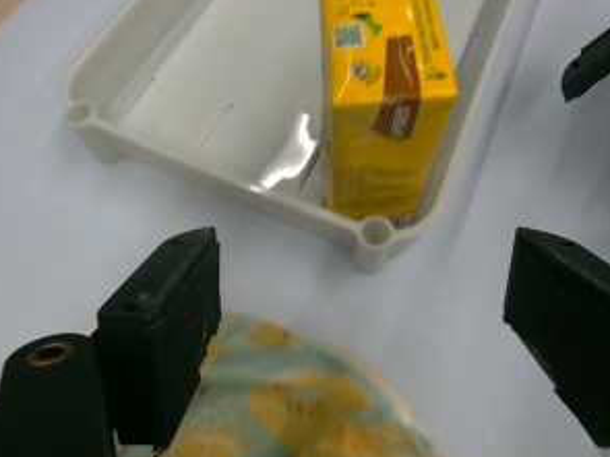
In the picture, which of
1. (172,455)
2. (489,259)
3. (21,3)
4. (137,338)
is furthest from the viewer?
(21,3)

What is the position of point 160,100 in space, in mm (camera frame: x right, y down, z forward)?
(-90, -80, 284)

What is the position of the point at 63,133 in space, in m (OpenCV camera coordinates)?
(-0.143, -0.057, 0.272)

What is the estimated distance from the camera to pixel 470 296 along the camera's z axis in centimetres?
22.1

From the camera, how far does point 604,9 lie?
292 millimetres

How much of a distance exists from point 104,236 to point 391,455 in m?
0.179

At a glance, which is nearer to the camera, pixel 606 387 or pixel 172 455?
pixel 606 387

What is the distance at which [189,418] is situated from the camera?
147 millimetres

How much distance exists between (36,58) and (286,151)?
18.2 cm

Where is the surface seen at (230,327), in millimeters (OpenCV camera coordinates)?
(-28, 38, 171)

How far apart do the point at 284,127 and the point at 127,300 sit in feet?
0.698

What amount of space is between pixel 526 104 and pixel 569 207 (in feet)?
0.232

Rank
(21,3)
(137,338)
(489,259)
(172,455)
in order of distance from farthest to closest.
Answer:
(21,3) > (489,259) > (172,455) > (137,338)

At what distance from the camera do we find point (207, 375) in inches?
5.84

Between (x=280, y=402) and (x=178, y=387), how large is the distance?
0.292 ft

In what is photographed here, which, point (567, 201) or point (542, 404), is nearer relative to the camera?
point (542, 404)

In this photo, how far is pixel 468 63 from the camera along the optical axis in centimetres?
27.1

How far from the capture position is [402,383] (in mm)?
206

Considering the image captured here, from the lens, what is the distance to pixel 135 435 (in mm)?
72

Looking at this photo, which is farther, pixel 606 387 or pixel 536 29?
pixel 536 29

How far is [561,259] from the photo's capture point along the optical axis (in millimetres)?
80

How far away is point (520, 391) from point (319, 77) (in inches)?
8.27

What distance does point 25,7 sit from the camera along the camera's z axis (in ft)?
1.045
